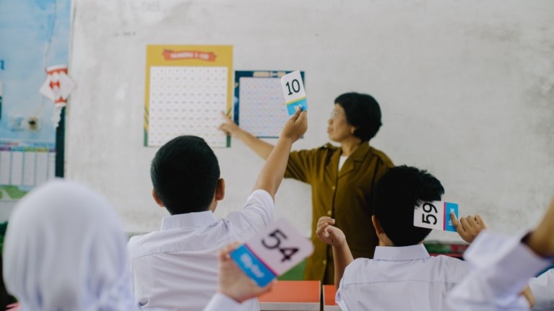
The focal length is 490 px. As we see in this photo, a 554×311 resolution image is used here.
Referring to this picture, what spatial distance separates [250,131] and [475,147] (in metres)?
1.37

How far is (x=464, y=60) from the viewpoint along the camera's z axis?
2.99 m

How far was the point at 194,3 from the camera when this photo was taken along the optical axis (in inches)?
121

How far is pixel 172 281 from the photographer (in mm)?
1184

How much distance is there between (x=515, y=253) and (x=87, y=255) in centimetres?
55

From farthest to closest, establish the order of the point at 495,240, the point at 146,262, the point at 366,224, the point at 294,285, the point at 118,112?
1. the point at 118,112
2. the point at 366,224
3. the point at 294,285
4. the point at 146,262
5. the point at 495,240

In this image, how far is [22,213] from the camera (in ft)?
2.04

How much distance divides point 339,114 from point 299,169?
40 cm

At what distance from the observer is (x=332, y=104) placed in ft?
9.90

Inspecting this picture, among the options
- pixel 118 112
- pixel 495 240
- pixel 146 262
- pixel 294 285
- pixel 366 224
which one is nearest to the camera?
pixel 495 240

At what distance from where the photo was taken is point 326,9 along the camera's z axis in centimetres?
302

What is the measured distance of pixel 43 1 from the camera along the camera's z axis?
315 centimetres

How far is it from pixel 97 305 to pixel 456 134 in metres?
2.67

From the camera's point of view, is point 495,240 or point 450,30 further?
point 450,30

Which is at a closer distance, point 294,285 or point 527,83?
point 294,285

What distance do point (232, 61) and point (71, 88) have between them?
1039mm

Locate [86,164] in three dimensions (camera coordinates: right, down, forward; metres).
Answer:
(-1.21, 0.05, 3.12)

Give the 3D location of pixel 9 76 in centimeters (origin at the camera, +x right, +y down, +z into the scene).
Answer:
(-171, -50, 315)

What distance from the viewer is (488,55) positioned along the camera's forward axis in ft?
9.78

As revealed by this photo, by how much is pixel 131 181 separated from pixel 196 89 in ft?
2.32

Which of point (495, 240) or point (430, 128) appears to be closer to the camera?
point (495, 240)

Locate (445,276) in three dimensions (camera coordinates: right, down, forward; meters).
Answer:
(0.44, 0.32, 1.29)

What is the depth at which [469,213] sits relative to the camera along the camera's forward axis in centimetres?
296
